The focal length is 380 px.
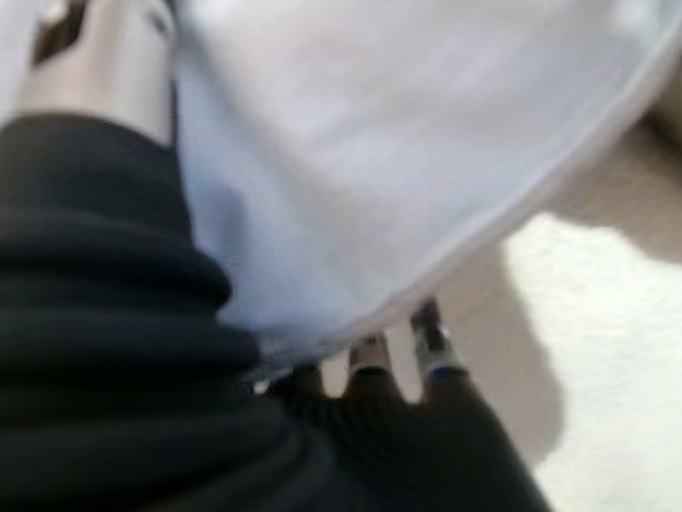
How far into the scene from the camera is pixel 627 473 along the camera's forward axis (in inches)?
12.53

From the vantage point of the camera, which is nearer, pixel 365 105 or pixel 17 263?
pixel 17 263

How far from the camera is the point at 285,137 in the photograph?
0.391 feet

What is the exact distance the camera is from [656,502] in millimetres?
325

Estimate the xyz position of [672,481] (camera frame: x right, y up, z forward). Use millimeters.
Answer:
(255, -172, 328)

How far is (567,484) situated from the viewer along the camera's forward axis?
306 mm

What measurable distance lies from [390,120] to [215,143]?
5.6 centimetres

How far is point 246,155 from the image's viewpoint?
0.118 meters

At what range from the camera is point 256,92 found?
0.118m

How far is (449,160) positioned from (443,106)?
0.017 meters

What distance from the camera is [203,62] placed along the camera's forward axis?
0.115m

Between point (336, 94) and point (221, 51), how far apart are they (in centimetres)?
3.8

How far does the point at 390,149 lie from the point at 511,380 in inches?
8.45

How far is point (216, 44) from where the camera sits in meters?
0.115

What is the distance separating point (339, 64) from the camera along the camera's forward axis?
119mm

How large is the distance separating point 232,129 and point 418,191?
6.2cm

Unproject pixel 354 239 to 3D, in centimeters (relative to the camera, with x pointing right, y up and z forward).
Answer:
(0.4, 0.6, 12.0)

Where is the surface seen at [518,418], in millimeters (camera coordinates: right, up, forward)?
(121, -110, 284)

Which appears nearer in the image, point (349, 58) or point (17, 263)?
point (17, 263)

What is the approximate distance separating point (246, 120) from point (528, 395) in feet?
0.864
